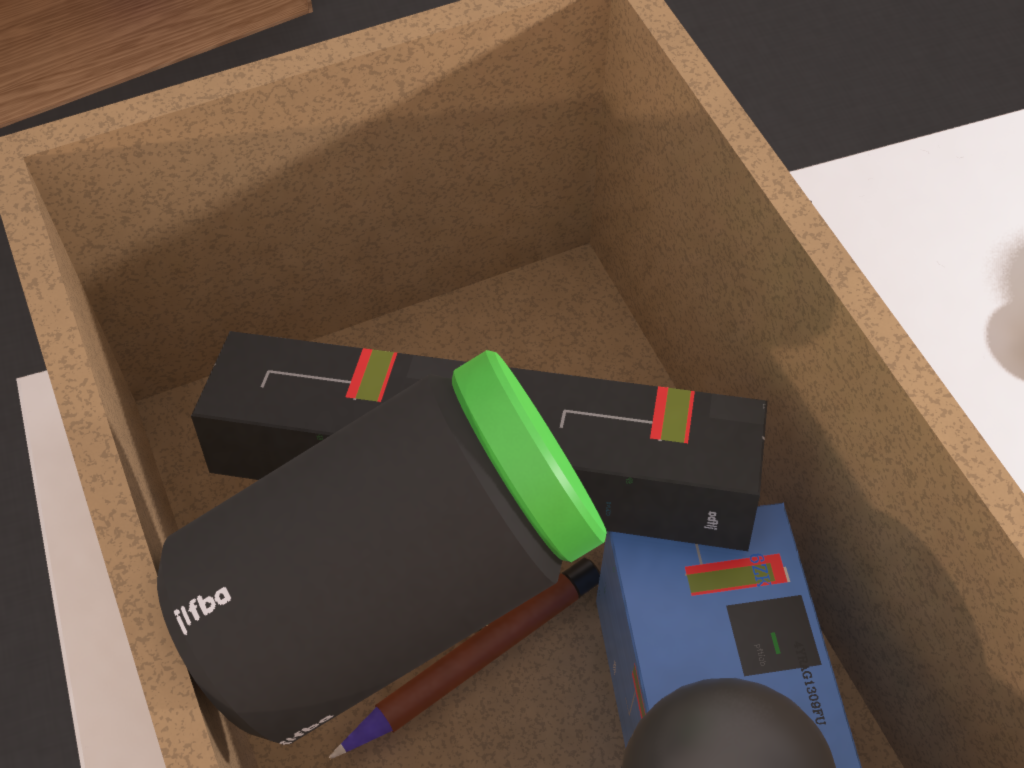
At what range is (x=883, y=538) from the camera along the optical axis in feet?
1.514

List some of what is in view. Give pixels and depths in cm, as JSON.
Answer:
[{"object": "jar", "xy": [374, 551], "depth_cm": 35.0}]

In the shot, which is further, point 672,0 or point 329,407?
point 672,0

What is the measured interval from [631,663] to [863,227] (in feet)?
0.978

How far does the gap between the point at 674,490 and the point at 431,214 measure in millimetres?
193

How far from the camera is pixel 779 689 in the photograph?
0.455 meters

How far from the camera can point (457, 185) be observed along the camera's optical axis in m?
0.575

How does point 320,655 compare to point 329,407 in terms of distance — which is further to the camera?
point 329,407

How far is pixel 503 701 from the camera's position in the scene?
528 mm

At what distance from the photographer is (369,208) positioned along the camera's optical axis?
56.2 cm

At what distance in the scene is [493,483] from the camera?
351mm

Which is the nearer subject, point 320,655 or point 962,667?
point 320,655

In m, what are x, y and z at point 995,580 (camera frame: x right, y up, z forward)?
(0.149, -0.061, 0.400)

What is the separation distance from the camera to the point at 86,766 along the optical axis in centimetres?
51.6

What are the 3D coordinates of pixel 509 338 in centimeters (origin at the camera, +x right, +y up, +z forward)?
(-0.1, 2.2, 62.3)

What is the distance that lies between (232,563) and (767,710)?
16.2 cm

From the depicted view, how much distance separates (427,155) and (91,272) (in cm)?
14.6

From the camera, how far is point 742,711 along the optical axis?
0.381 meters
